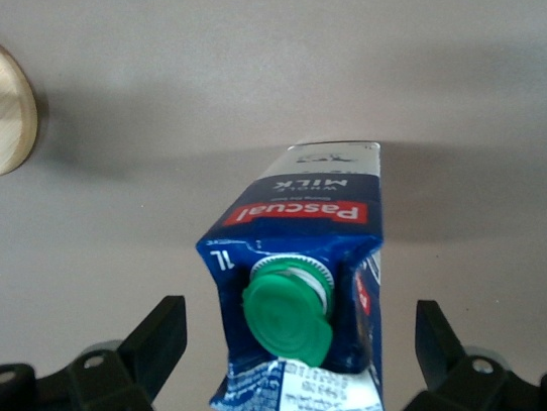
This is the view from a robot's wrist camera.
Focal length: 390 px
the depth at the wooden coaster at (18, 117)?

about 33.2cm

What two moves in the plane at right angles to the fingers would put the TCP in line with the wooden coaster at (18, 117)?

left: 25.3cm; up: 9.5cm

